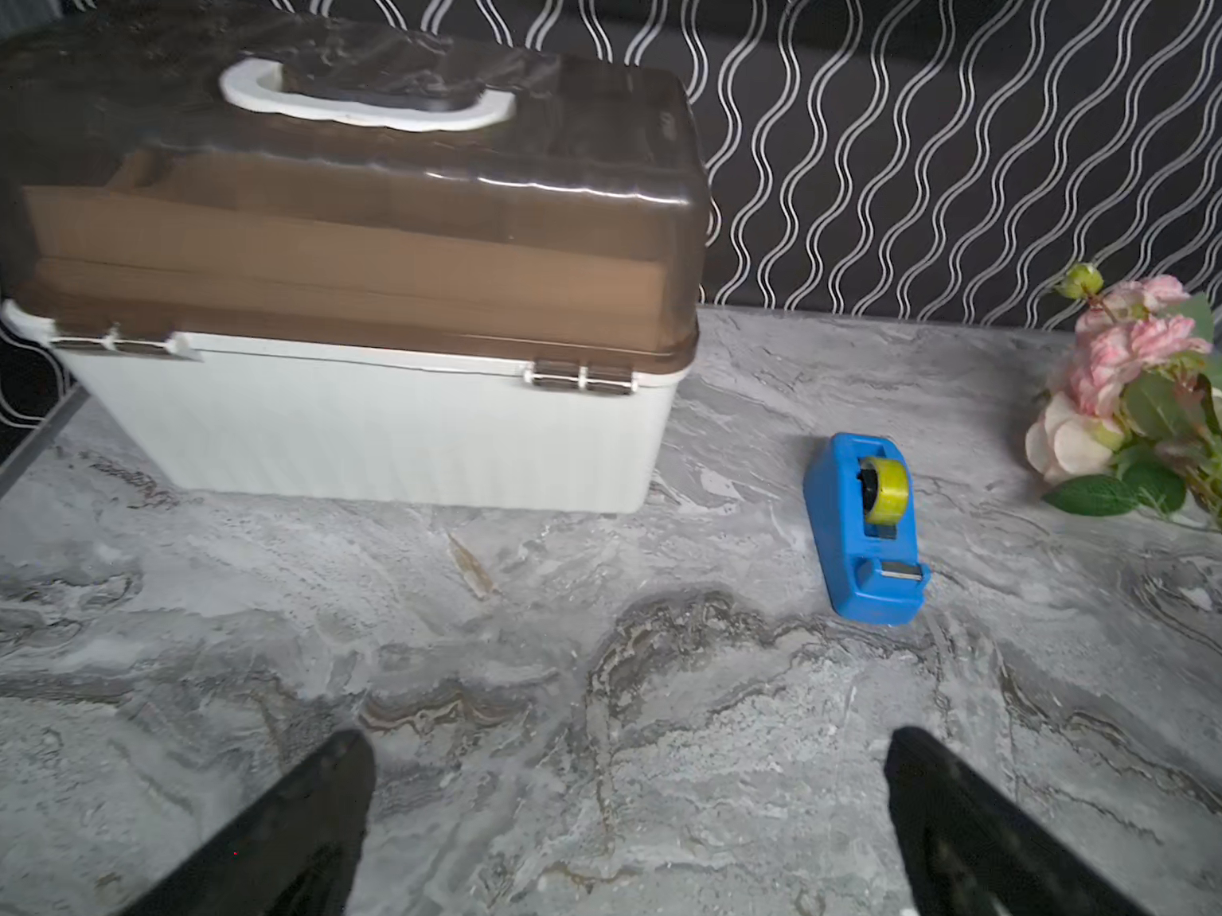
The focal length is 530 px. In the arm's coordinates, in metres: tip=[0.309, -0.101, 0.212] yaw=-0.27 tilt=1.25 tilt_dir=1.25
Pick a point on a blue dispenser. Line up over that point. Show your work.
Blue dispenser: at (864, 529)
Where the gripper would land: (569, 907)
Gap right in the image ≈ 0.177 m
Gap up in the image ≈ 0.181 m
Image right, in the arm's axes = (cos(yaw), sin(yaw)) = (cos(-0.27), sin(-0.27)) = (0.964, -0.267)
Image up, in the arm's axes = (-sin(yaw), cos(yaw)) = (0.267, 0.964)
Move = gap right * image right + gap up * image up = 0.177 * (0.964, -0.267) + 0.181 * (0.267, 0.964) = (0.219, 0.127) m
Target = tip + move = (0.309, -0.101) + (0.219, 0.127) = (0.528, 0.026) m
Distance to move = sqrt(0.219^2 + 0.127^2) = 0.253 m
Already lined up (within 0.02 m)? 0.253 >= 0.02, so no
